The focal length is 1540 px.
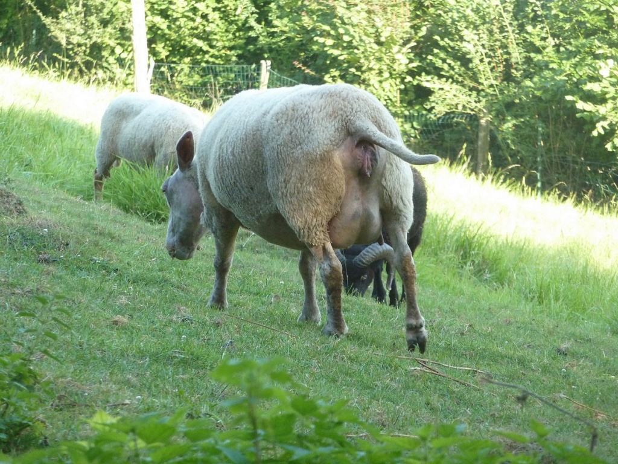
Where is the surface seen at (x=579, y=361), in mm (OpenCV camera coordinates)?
(2250, 1076, 12789)

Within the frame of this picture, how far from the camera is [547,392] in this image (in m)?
10.0

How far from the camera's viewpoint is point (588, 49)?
121 feet

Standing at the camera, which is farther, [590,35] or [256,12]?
[256,12]

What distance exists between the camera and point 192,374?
27.0ft

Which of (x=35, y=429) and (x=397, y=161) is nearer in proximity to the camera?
(x=35, y=429)

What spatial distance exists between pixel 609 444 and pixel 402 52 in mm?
33369

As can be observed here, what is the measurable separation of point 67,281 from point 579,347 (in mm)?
4979

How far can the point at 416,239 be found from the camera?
17.0 meters

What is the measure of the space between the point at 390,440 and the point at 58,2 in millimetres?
51692

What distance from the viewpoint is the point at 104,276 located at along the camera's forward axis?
13.0m

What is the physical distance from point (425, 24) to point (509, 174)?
6227mm

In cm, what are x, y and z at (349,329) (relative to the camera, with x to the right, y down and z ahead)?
(31, 76, 1202)

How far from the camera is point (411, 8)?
4284 cm

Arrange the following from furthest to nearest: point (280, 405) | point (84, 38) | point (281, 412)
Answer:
point (84, 38), point (281, 412), point (280, 405)

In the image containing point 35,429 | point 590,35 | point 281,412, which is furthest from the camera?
point 590,35

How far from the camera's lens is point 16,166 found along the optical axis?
22.4 m

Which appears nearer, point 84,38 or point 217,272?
point 217,272

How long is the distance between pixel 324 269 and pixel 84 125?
68.0 ft

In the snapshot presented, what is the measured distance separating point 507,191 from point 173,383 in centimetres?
2415

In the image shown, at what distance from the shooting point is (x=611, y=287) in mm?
20937

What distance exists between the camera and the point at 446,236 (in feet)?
79.2

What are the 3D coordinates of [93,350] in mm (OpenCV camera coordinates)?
(-1195, 659, 8547)
